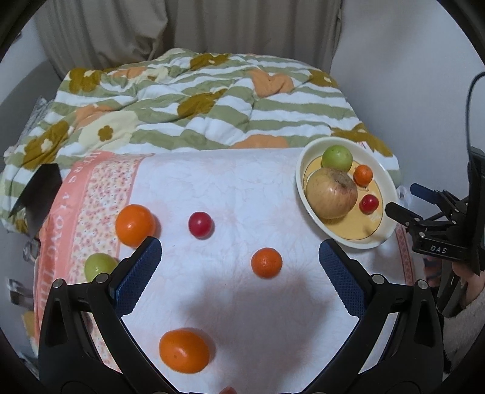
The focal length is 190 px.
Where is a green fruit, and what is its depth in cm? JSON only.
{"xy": [98, 266], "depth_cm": 16.0}
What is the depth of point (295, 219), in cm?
25.6
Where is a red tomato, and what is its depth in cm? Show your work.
Position in the image: (200, 223)
Edges: (188, 225), (214, 225)
Size in pixels = 214 - 188 = 26 px
Actual size ≈ 3.3 cm
Distance = focal length · actual size / size in pixels = 190 · 3.3 / 26 = 24.1 cm
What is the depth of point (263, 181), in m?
0.287
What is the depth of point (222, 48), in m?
1.042
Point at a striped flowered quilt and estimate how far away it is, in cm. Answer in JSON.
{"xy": [212, 99], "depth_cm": 64.6}
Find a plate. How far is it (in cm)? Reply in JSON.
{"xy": [357, 242], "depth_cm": 21.4}
